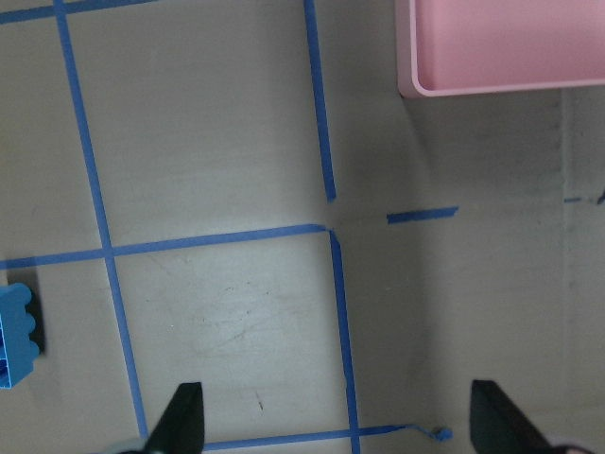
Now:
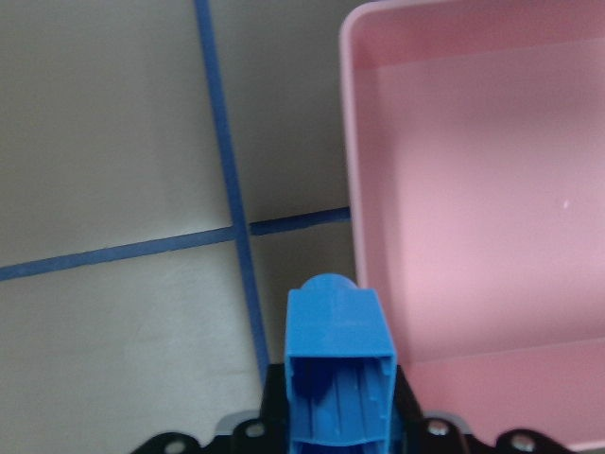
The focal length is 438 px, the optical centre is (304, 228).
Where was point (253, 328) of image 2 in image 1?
[310, 63]
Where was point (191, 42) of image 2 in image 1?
out of view
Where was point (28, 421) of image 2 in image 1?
[126, 135]
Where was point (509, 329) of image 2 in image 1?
[513, 74]
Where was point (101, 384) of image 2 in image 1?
[186, 105]
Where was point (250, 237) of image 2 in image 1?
out of view
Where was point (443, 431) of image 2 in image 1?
on the gripper
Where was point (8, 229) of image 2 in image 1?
out of view
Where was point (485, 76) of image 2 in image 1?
out of view
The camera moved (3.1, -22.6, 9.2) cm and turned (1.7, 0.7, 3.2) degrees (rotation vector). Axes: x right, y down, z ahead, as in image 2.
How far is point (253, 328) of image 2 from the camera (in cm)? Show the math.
Same point in image 1: (310, 63)
Lens distortion: small
With the camera's turn undone = (310, 63) rotated by (-1.7, -0.7, -3.2) degrees = (296, 78)
Parallax in y = 78 − 328 = -250 px
Pixels from centre = 78 − 228 = -150 px
Depth = (focal length × move down − pixels from centre × move ahead) / parallax = (438 × (-22.6) − (-150) × 9.2) / (-250) = (-9898.8 − (-1380)) / (-250) = -8518.8 / (-250) = 34.1 cm
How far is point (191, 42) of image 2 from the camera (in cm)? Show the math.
Same point in image 1: out of view, so can't triangulate
Estimated depth ≈ 30.6 cm
